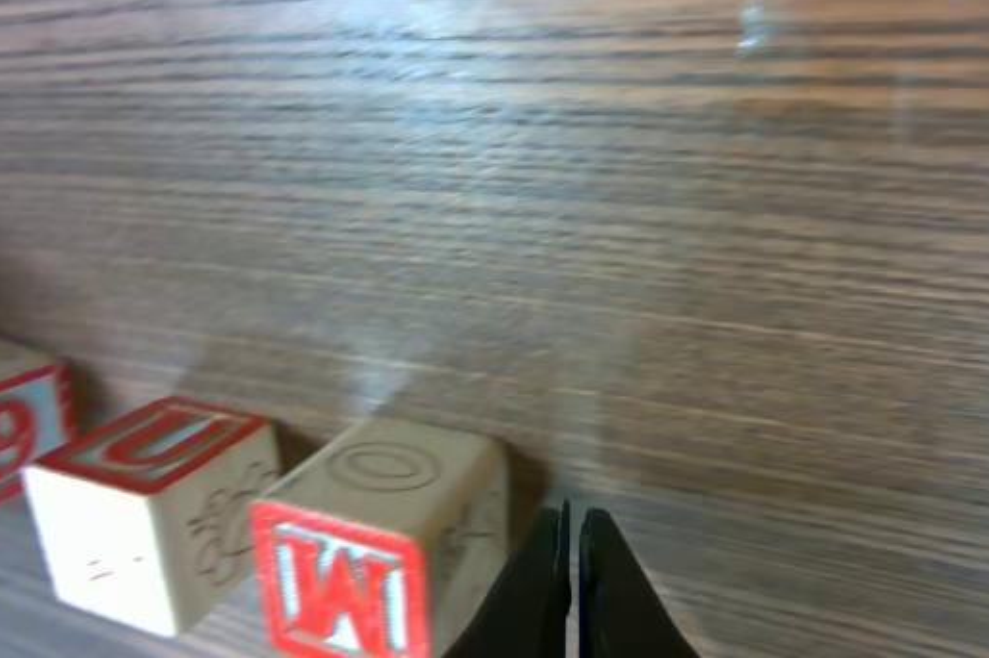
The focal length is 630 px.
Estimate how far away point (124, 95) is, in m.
0.117
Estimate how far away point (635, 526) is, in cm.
11.0
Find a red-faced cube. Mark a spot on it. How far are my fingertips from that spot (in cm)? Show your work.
Where the fingertips would meet: at (571, 539), depth ≈ 9.5 cm
Red-faced cube: at (380, 522), depth ≈ 9.0 cm
Forward = object depth - fingertip depth = 9.0 - 9.5 = -0.5 cm
Right of the fingertips ≈ -2.8 cm
Down from the fingertips ≈ -0.4 cm
Straight-line distance = sqrt(forward^2 + right^2 + down^2) = sqrt((-0.5)^2 + (-2.8)^2 + (-0.4)^2) = 2.9 cm
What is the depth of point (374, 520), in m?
0.090
